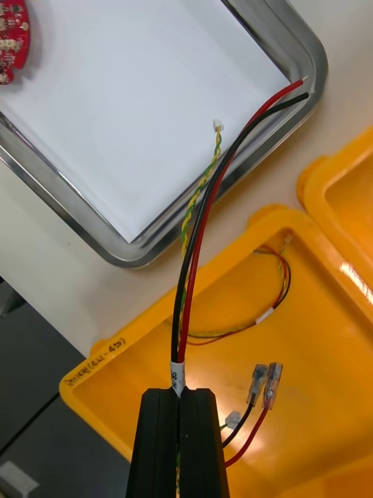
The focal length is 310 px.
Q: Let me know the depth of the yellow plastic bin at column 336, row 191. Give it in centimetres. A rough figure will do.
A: 28 centimetres
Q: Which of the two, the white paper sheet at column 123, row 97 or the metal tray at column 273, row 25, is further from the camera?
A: the white paper sheet
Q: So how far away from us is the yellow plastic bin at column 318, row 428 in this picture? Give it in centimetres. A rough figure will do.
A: 36 centimetres
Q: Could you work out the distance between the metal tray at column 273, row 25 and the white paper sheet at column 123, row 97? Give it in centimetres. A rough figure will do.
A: 14 centimetres
